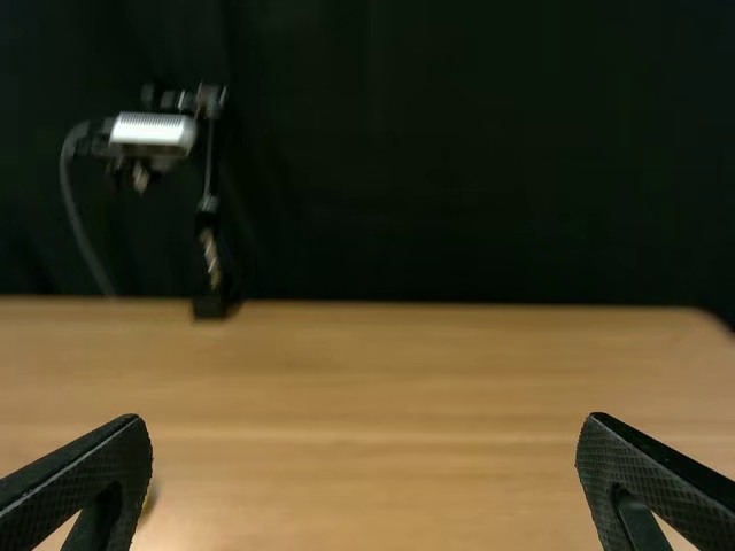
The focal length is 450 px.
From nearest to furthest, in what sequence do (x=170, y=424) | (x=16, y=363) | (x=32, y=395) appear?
(x=170, y=424) → (x=32, y=395) → (x=16, y=363)

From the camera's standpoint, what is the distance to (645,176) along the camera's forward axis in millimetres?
642

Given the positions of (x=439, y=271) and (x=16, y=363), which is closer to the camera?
(x=16, y=363)

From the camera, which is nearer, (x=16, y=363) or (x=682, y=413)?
(x=682, y=413)

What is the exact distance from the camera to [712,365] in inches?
21.24

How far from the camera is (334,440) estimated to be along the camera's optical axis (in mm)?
449

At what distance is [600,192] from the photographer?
658 mm

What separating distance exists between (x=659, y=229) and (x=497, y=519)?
54.0cm

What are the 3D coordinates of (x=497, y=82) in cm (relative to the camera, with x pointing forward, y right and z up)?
(59.1, 18.4, 26.1)

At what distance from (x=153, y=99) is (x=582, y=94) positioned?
1.940 ft

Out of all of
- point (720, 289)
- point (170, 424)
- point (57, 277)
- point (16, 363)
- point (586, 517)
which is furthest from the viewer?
point (57, 277)

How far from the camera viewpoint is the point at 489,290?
754 mm

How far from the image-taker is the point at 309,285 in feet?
2.53

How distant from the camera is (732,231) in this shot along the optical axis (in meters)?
0.68

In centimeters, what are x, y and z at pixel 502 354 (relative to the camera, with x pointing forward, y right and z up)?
(56.1, 17.9, -9.7)

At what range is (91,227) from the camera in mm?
725

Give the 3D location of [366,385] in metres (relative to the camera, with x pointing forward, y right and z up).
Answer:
(0.514, 0.008, -0.124)

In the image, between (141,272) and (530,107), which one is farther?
(141,272)

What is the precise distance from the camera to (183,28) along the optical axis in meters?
0.58

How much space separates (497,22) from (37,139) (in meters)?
0.68

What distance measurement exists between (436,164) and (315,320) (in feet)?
0.94

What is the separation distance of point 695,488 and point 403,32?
0.61 metres

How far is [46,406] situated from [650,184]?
0.84m
